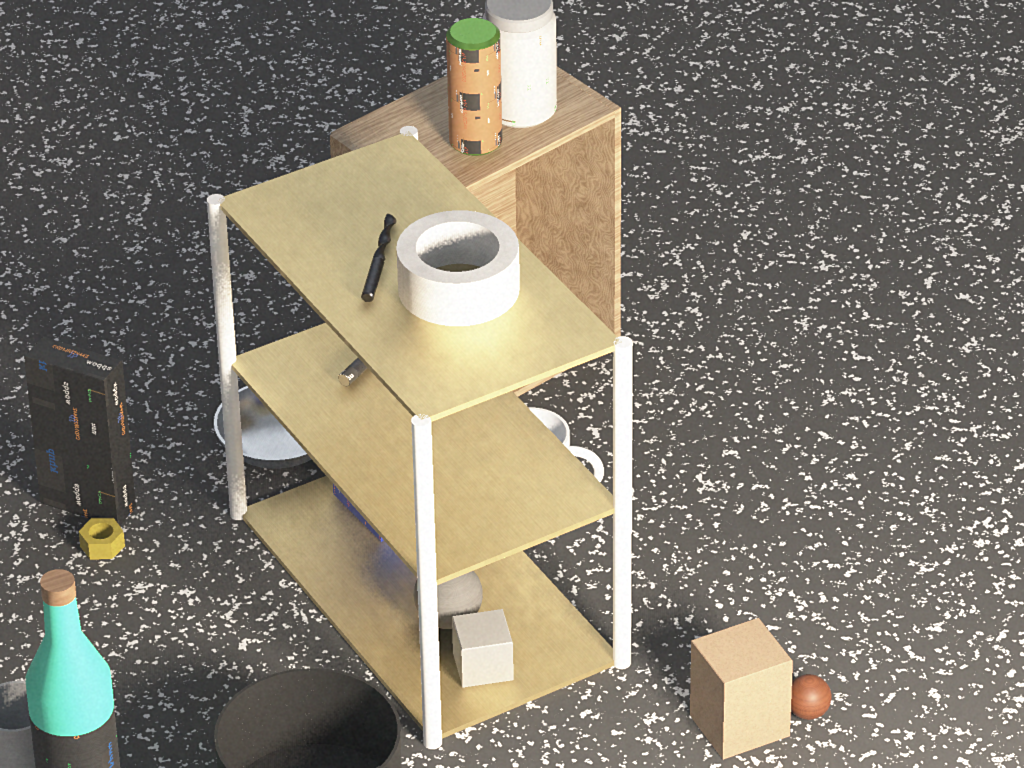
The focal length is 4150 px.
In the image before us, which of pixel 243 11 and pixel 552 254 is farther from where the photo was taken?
pixel 243 11

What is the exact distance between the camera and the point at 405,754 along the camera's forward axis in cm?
388.0

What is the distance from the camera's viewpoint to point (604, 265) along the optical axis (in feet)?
14.14

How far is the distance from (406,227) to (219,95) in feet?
2.98

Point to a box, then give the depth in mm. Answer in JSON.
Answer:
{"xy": [80, 430], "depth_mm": 4077}

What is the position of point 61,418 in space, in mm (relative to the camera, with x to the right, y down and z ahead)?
(-443, 34, 4080)

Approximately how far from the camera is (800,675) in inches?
155.78

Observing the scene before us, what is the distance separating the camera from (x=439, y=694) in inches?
151.56

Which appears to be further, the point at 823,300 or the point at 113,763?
the point at 823,300

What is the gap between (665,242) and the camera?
4.50 meters

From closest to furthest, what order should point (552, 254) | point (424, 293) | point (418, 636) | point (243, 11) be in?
point (424, 293) < point (418, 636) < point (552, 254) < point (243, 11)

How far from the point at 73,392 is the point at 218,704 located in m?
0.35

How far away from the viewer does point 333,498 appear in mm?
4160

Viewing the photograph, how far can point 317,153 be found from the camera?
463.4cm

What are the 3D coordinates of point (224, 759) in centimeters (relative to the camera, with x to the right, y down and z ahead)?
(-26.4, 34.5, 381.0)

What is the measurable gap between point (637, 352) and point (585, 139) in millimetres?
250

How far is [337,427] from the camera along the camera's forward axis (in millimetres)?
3944

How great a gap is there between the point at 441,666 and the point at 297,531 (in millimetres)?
247
